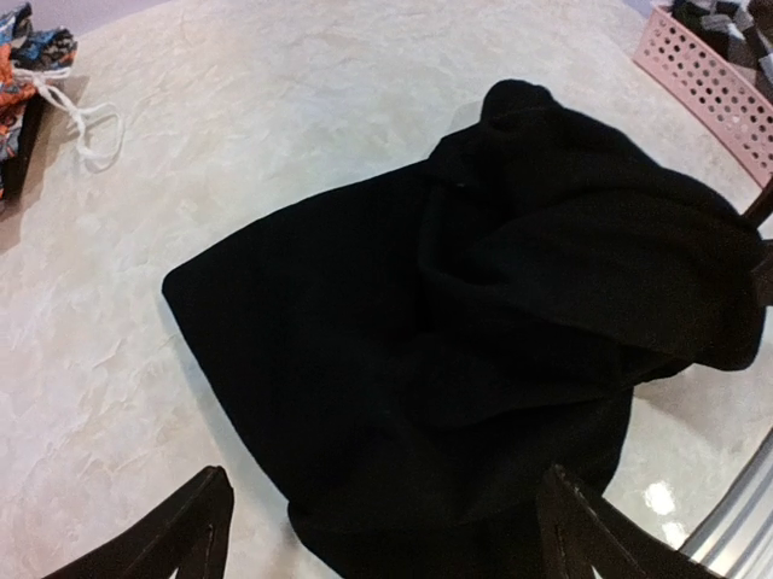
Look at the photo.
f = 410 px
Operator: Is the separation between the white drawstring and the tool tip below 7 inches? Yes or no?
Robot: No
Operator: What's the left-right separation from the fingertips to the black garment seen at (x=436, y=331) in inches? Round it. Tell me briefly.
Robot: About 1 inch right, I think.
Operator: Distance the end effector must still advance to come level with the black garment in inches? Round it. Tell me briefly.
Robot: Still 4 inches.
